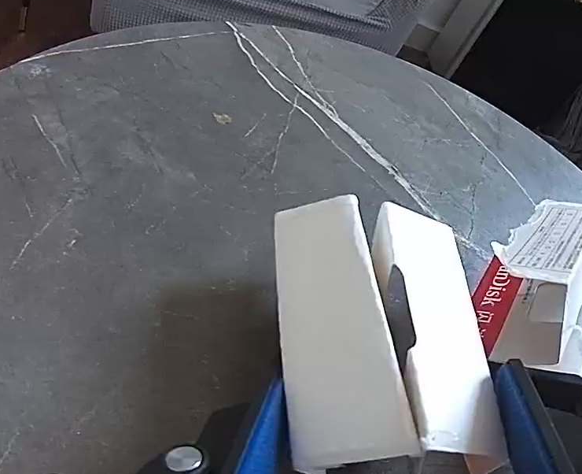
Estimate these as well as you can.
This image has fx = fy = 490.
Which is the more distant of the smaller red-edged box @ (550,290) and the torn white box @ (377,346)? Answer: The farther one is the smaller red-edged box.
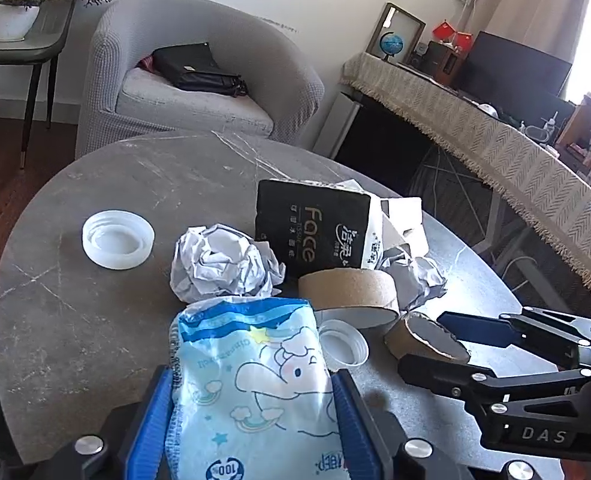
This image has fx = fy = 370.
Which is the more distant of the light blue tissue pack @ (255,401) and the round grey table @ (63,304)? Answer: The farther one is the round grey table.
